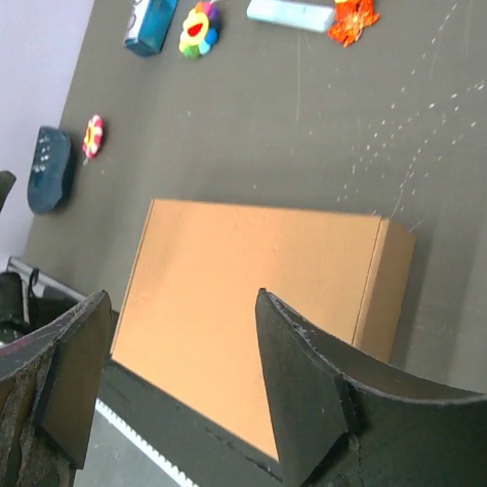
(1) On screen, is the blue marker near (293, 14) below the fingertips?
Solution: no
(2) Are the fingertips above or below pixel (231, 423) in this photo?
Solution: above
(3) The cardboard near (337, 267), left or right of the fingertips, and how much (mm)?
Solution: 106 millimetres right
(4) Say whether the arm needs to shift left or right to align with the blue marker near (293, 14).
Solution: right
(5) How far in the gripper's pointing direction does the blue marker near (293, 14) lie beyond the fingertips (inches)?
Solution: about 14.8 inches
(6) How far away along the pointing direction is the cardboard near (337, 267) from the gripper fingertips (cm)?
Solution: about 8.8 centimetres
